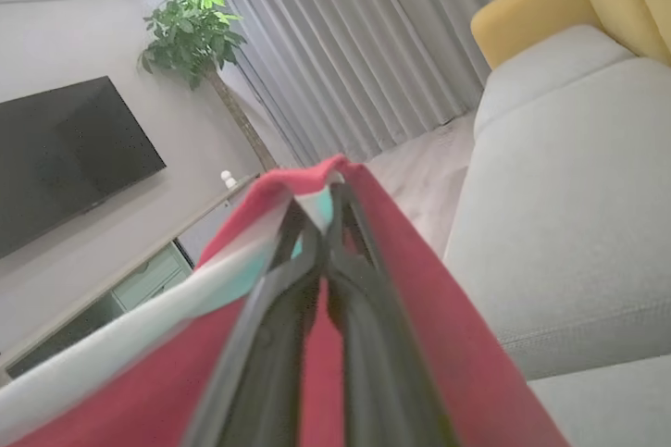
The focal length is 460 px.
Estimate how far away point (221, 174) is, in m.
3.505
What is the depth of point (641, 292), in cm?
52.5
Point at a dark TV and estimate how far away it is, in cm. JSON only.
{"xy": [25, 161], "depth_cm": 233.9}
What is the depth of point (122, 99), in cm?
302.5
